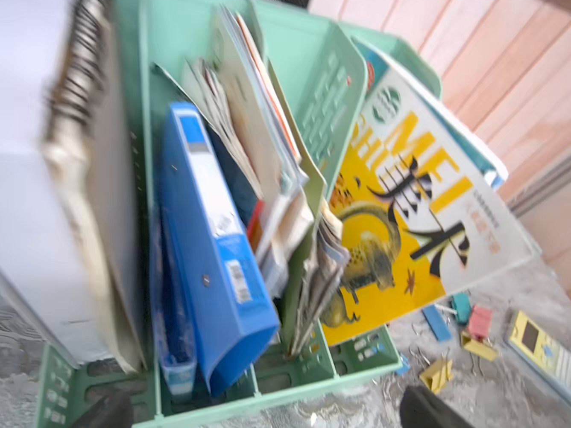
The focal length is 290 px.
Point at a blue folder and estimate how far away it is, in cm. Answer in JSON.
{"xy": [232, 307], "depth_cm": 13.3}
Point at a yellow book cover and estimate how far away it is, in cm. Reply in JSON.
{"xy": [431, 234], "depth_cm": 24.7}
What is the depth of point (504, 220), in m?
0.198
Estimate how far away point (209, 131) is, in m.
0.197
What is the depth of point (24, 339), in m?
0.293
